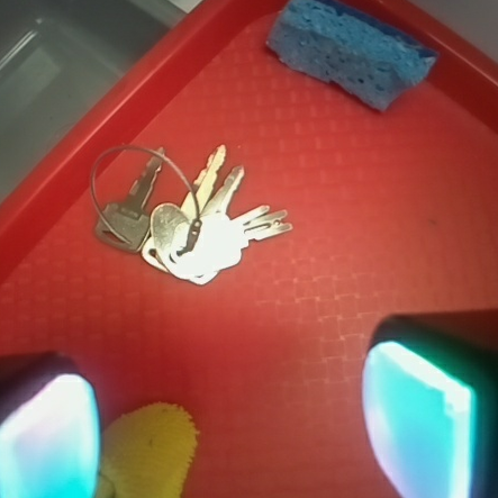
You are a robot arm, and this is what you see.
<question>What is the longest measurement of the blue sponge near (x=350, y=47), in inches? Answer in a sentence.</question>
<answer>The span of the blue sponge near (x=350, y=47) along its longest direction is 2.5 in.</answer>
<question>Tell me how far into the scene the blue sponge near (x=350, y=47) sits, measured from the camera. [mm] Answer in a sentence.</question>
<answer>The blue sponge near (x=350, y=47) has a depth from the camera of 148 mm.</answer>
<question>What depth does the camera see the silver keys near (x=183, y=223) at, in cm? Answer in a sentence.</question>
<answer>The distance from the camera to the silver keys near (x=183, y=223) is 15.3 cm.</answer>
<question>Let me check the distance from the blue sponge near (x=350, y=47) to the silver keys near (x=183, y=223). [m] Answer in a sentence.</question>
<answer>Going straight from the blue sponge near (x=350, y=47) to the silver keys near (x=183, y=223) covers 0.099 m.</answer>
